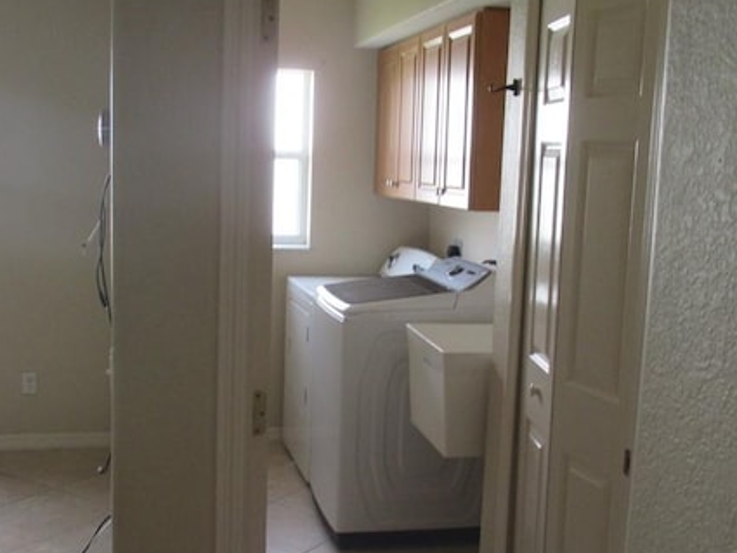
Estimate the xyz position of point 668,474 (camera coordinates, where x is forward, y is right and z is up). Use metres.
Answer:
(1.00, 0.33, -0.21)

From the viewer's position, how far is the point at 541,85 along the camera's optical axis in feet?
8.50

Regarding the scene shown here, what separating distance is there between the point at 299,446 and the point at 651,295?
353 cm

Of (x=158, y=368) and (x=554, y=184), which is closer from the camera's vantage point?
(x=158, y=368)

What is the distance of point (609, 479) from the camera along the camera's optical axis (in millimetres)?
2172

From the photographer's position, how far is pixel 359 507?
364cm

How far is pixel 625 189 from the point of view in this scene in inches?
83.4

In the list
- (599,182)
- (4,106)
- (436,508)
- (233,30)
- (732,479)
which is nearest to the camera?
(732,479)

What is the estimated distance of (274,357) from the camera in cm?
500

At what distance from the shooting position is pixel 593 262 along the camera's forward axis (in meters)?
2.24

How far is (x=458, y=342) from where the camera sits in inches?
127

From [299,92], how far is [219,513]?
364 centimetres

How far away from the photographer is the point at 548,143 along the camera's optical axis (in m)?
2.52

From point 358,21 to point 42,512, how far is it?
284cm

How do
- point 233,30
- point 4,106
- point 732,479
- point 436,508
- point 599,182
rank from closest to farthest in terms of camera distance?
point 732,479
point 233,30
point 599,182
point 436,508
point 4,106

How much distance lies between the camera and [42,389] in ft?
15.5

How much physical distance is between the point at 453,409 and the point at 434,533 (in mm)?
918

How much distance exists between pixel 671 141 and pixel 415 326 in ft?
8.33

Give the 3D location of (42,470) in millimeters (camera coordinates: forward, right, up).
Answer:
(4410, -1568, -934)

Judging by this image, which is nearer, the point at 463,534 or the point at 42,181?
the point at 463,534

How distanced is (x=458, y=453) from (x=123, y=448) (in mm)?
1626

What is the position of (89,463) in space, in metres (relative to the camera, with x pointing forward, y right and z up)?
(4.53, -1.38, -0.92)
